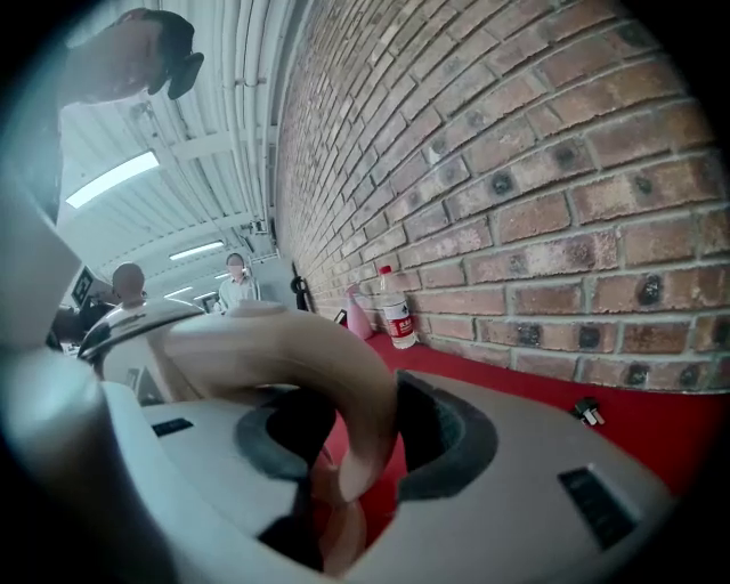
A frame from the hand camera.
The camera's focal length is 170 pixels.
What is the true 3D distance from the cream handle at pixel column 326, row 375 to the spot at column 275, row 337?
2.7 centimetres.

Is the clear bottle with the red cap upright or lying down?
The clear bottle is standing upright.

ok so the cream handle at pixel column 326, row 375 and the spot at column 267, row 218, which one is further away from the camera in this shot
The spot at column 267, row 218.

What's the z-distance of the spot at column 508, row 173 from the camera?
17.4 centimetres.

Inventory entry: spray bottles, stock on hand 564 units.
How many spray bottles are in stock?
There are 564 units in stock.

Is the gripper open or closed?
Open, around a curved handle

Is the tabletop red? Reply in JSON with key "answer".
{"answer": "yes"}

